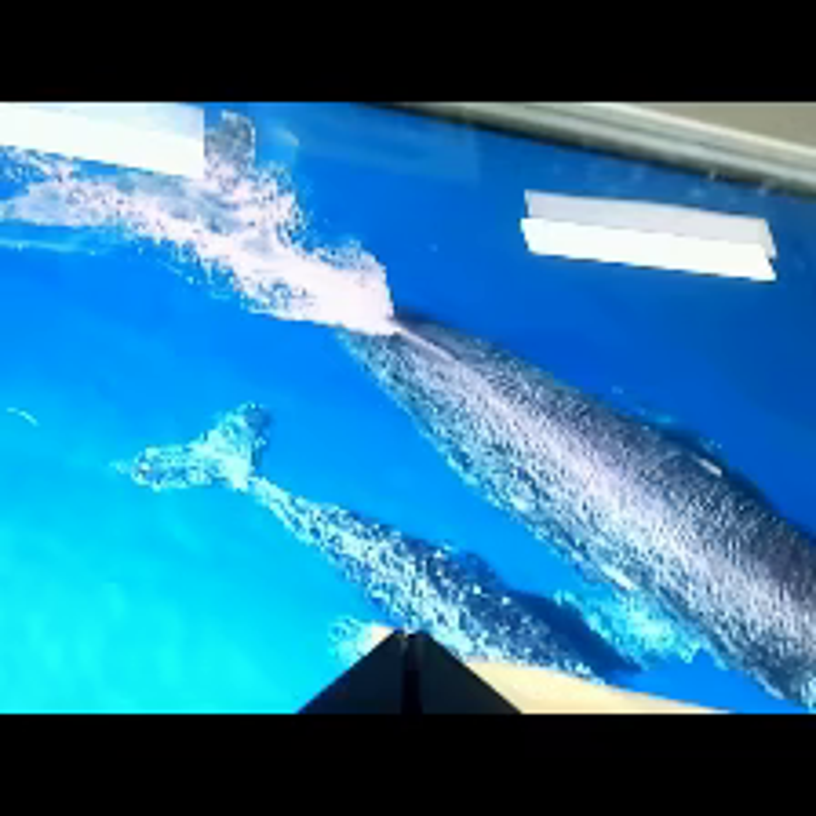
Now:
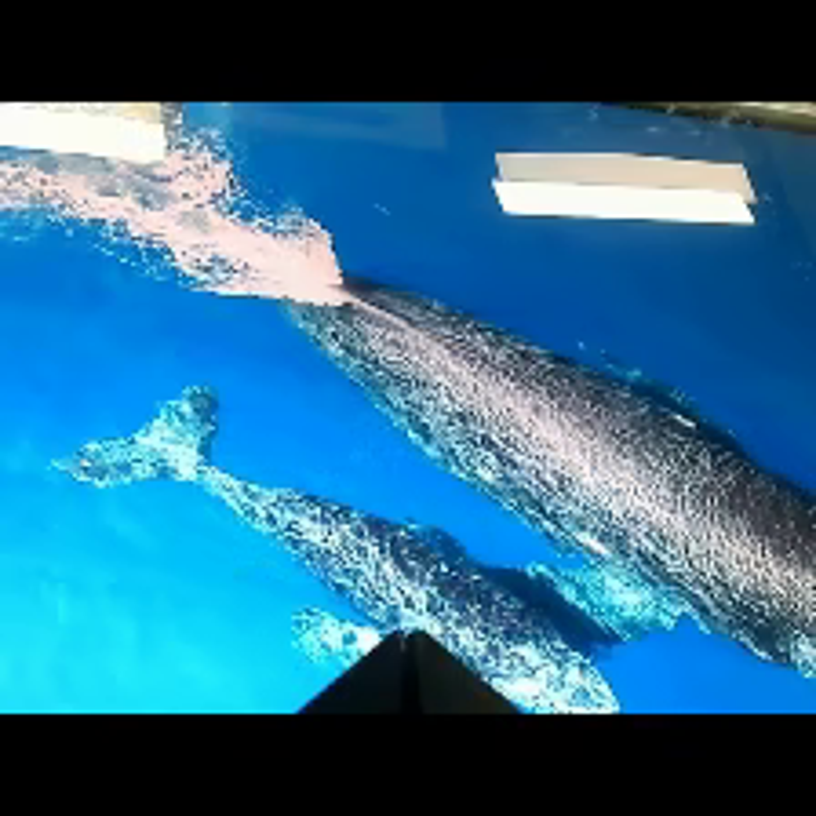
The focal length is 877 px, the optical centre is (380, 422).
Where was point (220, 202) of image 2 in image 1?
[283, 231]
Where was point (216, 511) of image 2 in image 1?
[264, 521]
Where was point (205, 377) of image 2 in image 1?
[260, 394]
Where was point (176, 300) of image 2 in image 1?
[236, 321]
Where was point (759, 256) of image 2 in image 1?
[788, 316]
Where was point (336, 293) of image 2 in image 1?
[387, 324]
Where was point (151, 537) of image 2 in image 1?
[202, 541]
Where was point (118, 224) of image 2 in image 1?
[187, 245]
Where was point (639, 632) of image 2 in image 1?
[659, 663]
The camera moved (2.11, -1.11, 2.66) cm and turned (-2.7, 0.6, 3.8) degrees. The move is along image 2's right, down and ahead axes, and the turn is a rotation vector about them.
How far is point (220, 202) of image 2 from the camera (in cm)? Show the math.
Match in image 1: (283, 231)
Lens distortion: small
Corrected for the turn = (283, 231) rotated by (2.7, -0.6, -3.8) degrees = (259, 194)
Shift in x = 259 − 220 = 39 px
Pixels from centre = 259 − 380 = -121 px
Depth = (focal length × move right − pixels from centre × move ahead) ÷ shift = (877 × 2.11 − (-121) × 2.66) ÷ 39 = (1850.47 − (-321.86)) ÷ 39 = 2172.33 ÷ 39 = 55.7 cm
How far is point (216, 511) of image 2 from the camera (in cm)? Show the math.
Match in image 1: (264, 521)
Lens distortion: small
Corrected for the turn = (264, 521) rotated by (2.7, -0.6, -3.8) degrees = (261, 487)
Shift in x = 261 − 216 = 45 px
Pixels from centre = 261 − 380 = -119 px
Depth = (focal length × move right − pixels from centre × move ahead) ÷ shift = (877 × 2.11 − (-119) × 2.66) ÷ 45 = (1850.47 − (-316.54)) ÷ 45 = 2167.01 ÷ 45 = 48.2 cm
